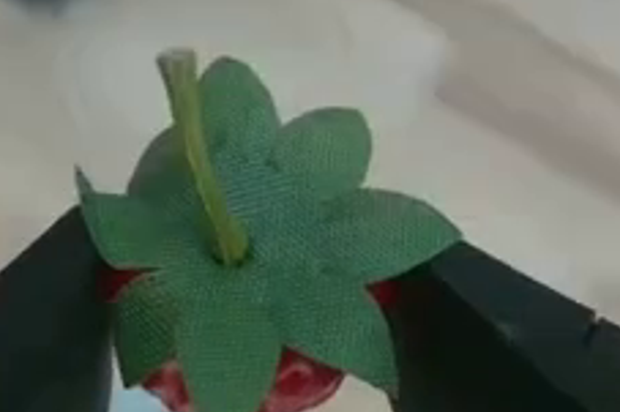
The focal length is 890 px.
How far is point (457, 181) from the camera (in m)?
0.230
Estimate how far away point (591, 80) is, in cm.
21.8
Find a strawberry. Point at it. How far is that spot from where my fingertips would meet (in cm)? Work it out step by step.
Where the fingertips would meet: pixel (265, 243), depth ≈ 10.9 cm
Strawberry: pixel (258, 249), depth ≈ 10.3 cm
Forward = object depth − fingertip depth = 10.3 − 10.9 = -0.6 cm
Right of the fingertips ≈ -0.1 cm
Down from the fingertips ≈ 0.0 cm
Total distance = √(forward² + right² + down²) = √((-0.6)² + (-0.1)² + 0.0²) = 0.6 cm
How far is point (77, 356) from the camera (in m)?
0.076
